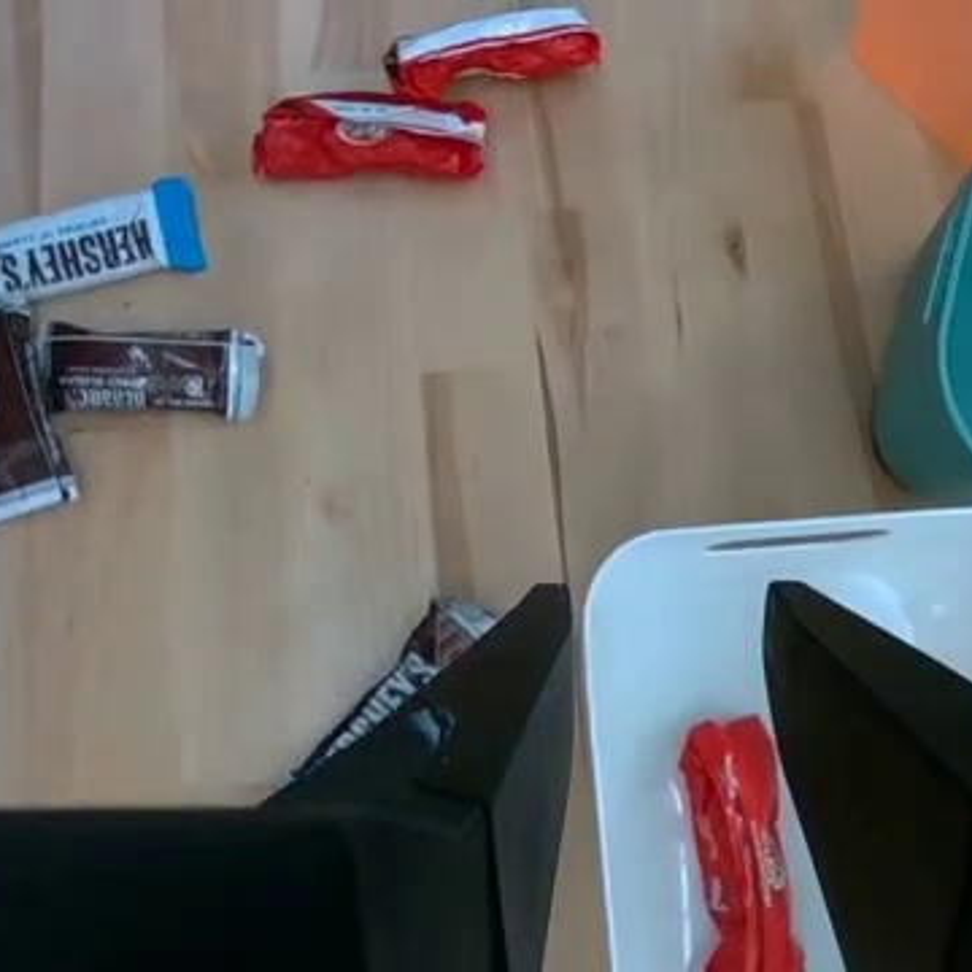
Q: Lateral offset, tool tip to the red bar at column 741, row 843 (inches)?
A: Right by 1.3in
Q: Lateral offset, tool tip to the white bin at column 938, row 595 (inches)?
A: Right by 4.1in
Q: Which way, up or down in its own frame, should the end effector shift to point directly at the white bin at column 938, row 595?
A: Down
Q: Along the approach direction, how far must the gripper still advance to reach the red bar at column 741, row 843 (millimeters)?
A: About 125mm
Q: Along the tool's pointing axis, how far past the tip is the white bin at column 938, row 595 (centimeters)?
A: About 17.4cm
